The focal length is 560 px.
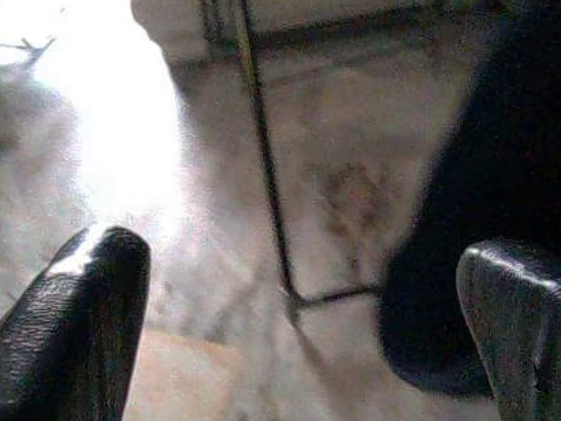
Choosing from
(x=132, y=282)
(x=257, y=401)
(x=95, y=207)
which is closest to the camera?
(x=132, y=282)

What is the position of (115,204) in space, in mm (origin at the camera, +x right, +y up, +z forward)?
(-290, 10, 972)

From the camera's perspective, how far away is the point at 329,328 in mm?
785

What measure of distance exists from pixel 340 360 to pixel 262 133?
32.3cm

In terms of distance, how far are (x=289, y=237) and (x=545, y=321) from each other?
0.814 metres

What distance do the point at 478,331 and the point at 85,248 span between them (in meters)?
0.066

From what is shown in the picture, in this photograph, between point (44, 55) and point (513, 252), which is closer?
point (513, 252)

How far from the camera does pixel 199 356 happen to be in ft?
2.526

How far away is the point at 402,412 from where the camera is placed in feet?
2.276

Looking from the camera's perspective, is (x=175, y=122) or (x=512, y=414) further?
(x=175, y=122)

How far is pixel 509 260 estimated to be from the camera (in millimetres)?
87

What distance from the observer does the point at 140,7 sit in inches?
44.96

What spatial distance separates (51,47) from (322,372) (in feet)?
3.567

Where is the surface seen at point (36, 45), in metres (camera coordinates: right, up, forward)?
(-0.607, 0.409, 1.377)

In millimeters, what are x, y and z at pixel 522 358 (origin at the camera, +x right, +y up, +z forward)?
(35, -22, 80)

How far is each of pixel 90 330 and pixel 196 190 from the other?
920mm

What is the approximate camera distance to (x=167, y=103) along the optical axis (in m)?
1.168

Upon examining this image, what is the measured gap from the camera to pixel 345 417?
0.695 metres

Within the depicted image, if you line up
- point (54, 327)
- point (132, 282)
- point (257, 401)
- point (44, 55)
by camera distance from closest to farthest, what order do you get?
1. point (54, 327)
2. point (132, 282)
3. point (257, 401)
4. point (44, 55)

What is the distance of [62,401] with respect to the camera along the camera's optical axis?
0.060 metres

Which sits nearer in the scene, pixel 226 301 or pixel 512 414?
pixel 512 414

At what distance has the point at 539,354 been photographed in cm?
7.5

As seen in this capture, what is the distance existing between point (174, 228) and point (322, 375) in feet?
1.154
